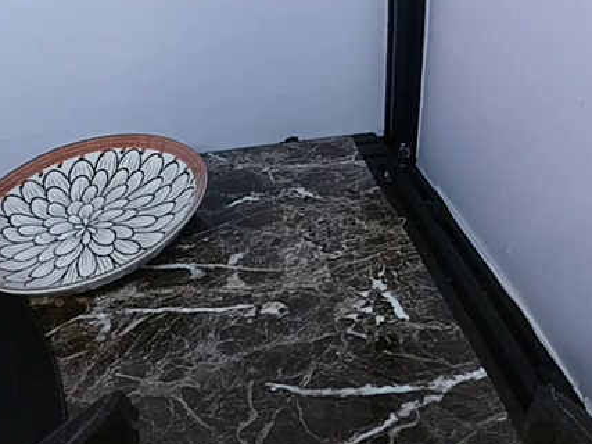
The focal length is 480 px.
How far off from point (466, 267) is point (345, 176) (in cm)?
14.1

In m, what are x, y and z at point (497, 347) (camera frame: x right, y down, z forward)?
(0.114, 0.074, 0.250)

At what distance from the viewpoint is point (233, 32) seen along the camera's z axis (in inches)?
17.00

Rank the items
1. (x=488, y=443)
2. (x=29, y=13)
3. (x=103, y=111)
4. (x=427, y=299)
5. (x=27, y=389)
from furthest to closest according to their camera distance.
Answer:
1. (x=103, y=111)
2. (x=29, y=13)
3. (x=427, y=299)
4. (x=27, y=389)
5. (x=488, y=443)

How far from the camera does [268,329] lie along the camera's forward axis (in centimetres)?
27.5

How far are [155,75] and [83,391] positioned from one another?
1.031 feet

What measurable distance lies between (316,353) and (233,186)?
19.2cm

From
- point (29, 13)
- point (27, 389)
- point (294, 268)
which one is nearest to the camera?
point (27, 389)

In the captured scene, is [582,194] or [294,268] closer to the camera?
[582,194]

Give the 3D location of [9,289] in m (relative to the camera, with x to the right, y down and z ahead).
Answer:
(-0.183, 0.045, 0.264)

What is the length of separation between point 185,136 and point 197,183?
0.509ft

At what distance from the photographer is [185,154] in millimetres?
384

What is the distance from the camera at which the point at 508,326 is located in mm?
264

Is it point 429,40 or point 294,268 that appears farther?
point 429,40

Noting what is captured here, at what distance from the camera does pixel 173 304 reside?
29.6cm

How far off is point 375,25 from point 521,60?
0.687 feet

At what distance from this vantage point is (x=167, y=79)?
448mm

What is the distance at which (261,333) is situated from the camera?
273mm

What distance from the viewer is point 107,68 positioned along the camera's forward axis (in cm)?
42.8

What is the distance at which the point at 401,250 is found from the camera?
1.071 ft

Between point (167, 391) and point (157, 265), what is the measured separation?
0.107 m

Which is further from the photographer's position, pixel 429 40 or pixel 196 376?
pixel 429 40

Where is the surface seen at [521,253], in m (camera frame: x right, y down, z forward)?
(0.161, 0.024, 0.313)
